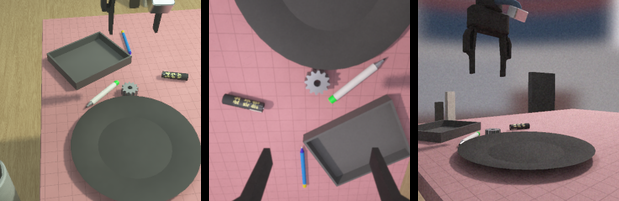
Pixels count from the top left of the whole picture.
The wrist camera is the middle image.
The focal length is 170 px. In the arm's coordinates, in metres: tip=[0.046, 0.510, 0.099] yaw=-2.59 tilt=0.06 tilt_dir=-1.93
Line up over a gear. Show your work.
Gear: pixel (316, 85)
Where the gripper would land: (317, 90)
Gap right in the picture ≈ -0.001 m
Gap up in the picture ≈ 0.014 m
Picture right, in the arm's axes = (cos(yaw), sin(yaw)) = (cos(-2.59), sin(-2.59)) = (-0.852, -0.524)
Picture up, in the arm's axes = (-sin(yaw), cos(yaw)) = (0.524, -0.852)
Move = gap right × picture right + gap up × picture up = -0.001 × (-0.852, -0.524) + 0.014 × (0.524, -0.852) = (0.008, -0.011) m
Goal = tip + move = (0.046, 0.510) + (0.008, -0.011) = (0.054, 0.499) m
Length of the move = √(0.008² + (-0.011)²) = 0.014 m
Already lined up (within 0.02 m)? 0.014 < 0.02, so yes
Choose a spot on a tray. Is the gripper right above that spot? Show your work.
Tray: pixel (358, 140)
Where the gripper would land: (317, 90)
Gap right in the picture ≈ 0.084 m
Gap up in the picture ≈ -0.112 m
Picture right, in the arm's axes = (cos(yaw), sin(yaw)) = (cos(-2.59), sin(-2.59)) = (-0.852, -0.524)
Picture up, in the arm's axes = (-sin(yaw), cos(yaw)) = (0.524, -0.852)
Move = gap right × picture right + gap up × picture up = 0.084 × (-0.852, -0.524) + (-0.112) × (0.524, -0.852) = (-0.130, 0.051) m
Goal = tip + move = (0.046, 0.510) + (-0.130, 0.051) = (-0.084, 0.561) m
Length of the move = √((-0.130)² + 0.051²) = 0.140 m
Lined up (within 0.02 m)? 0.140 ≥ 0.02, so no
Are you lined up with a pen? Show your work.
Pen: pixel (303, 167)
Where the gripper would land: (317, 90)
Gap right in the picture ≈ -0.031 m
Gap up in the picture ≈ -0.177 m
Picture right, in the arm's axes = (cos(yaw), sin(yaw)) = (cos(-2.59), sin(-2.59)) = (-0.852, -0.524)
Picture up, in the arm's axes = (-sin(yaw), cos(yaw)) = (0.524, -0.852)
Move = gap right × picture right + gap up × picture up = -0.031 × (-0.852, -0.524) + (-0.177) × (0.524, -0.852) = (-0.066, 0.167) m
Goal = tip + move = (0.046, 0.510) + (-0.066, 0.167) = (-0.020, 0.677) m
Length of the move = √((-0.066)² + 0.167²) = 0.180 m
Lined up (within 0.02 m)? 0.180 ≥ 0.02, so no
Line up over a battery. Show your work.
Battery: pixel (243, 103)
Where the gripper would land: (317, 90)
Gap right in the picture ≈ -0.124 m
Gap up in the picture ≈ -0.015 m
Picture right, in the arm's axes = (cos(yaw), sin(yaw)) = (cos(-2.59), sin(-2.59)) = (-0.852, -0.524)
Picture up, in the arm's axes = (-sin(yaw), cos(yaw)) = (0.524, -0.852)
Move = gap right × picture right + gap up × picture up = -0.124 × (-0.852, -0.524) + (-0.015) × (0.524, -0.852) = (0.098, 0.078) m
Goal = tip + move = (0.046, 0.510) + (0.098, 0.078) = (0.144, 0.588) m
Length of the move = √(0.098² + 0.078²) = 0.125 m
Already lined up (within 0.02 m)? 0.125 ≥ 0.02, so no
